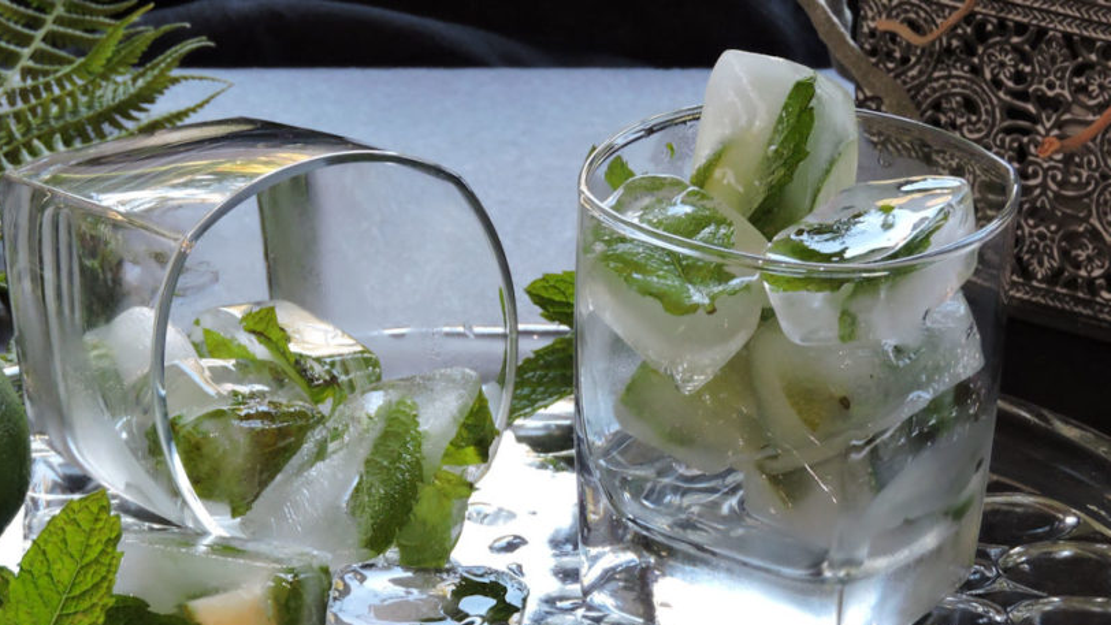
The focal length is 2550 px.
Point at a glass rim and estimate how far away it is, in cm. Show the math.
Location: (799, 264)
Edge pixels: (576, 188), (1013, 218)
Span in pixels = √((1013 - 576)² + (218 - 188)²) = 438 px
Actual span ≈ 7.7 cm
Distance from the camera = focal length × actual span / span in pixels = 2550 × 7.7 / 438 = 44.8 cm
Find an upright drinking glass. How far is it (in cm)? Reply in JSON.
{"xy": [786, 402], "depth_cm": 44.4}
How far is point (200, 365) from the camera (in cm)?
50.9
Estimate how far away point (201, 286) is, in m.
0.53
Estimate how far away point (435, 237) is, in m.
0.55
